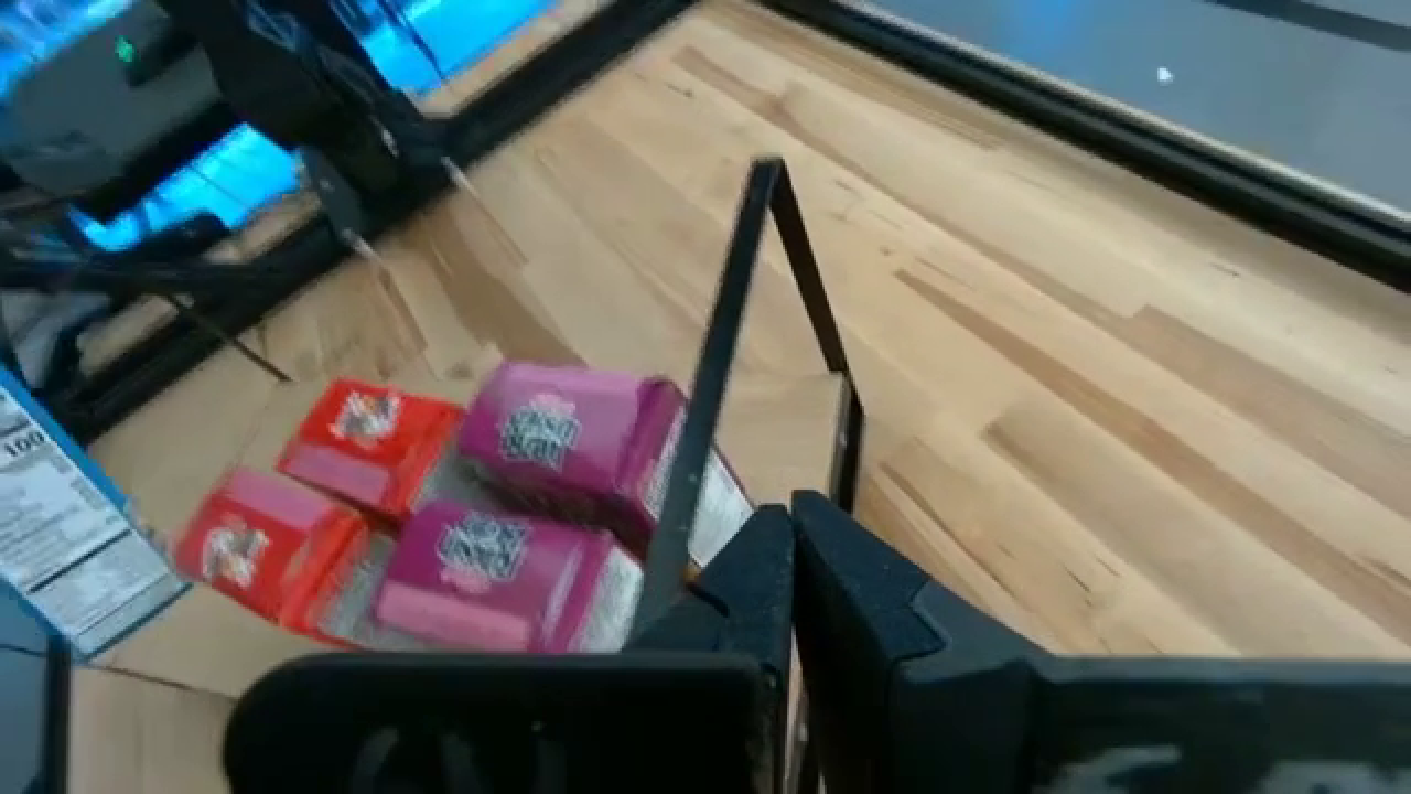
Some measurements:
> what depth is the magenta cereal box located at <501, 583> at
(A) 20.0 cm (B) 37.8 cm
(A)
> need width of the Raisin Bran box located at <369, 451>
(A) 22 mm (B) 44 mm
(B)
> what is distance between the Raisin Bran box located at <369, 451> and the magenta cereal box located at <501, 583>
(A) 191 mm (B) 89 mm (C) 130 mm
(B)
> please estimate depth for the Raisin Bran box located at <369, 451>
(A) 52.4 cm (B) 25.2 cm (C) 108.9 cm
(B)
